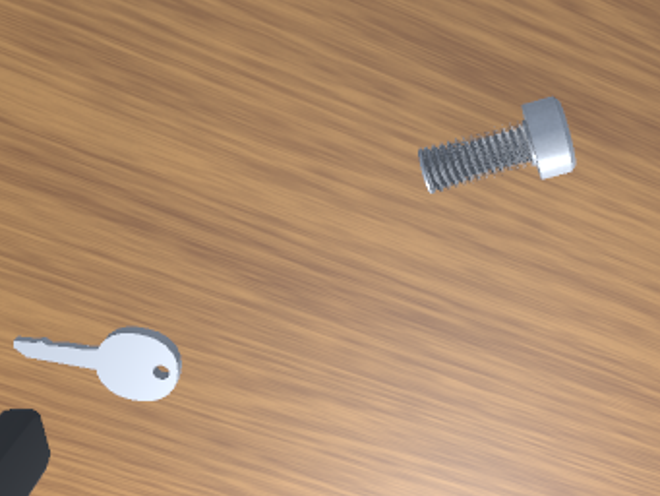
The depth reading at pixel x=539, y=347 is 7 inches.
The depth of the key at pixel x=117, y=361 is 7 inches.
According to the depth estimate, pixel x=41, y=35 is 6 inches from the camera.
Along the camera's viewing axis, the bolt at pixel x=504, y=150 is 5 inches out.
